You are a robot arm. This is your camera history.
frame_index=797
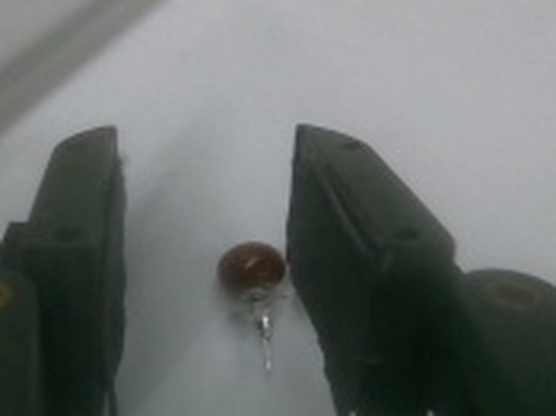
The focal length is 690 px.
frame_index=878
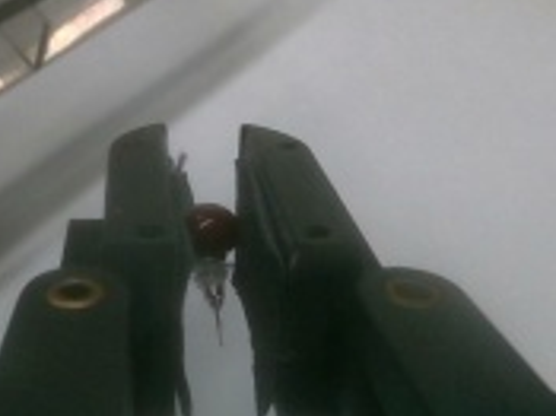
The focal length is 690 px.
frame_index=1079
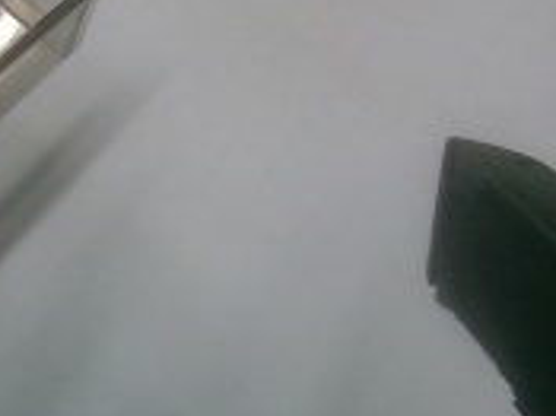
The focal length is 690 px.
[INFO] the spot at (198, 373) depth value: 17.3 cm
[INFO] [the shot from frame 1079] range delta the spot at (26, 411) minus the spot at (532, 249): 6.9 cm
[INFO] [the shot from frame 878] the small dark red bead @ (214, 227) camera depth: 9.6 cm
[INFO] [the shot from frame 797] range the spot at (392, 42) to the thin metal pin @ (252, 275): 6.6 cm
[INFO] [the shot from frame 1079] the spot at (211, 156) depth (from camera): 19.7 cm
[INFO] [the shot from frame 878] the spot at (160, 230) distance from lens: 7.8 cm
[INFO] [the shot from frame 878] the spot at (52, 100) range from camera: 15.2 cm
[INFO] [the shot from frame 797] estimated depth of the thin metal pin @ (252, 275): 12.3 cm
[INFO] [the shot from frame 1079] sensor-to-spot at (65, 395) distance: 15.8 cm
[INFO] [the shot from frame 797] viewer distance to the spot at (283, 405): 12.1 cm
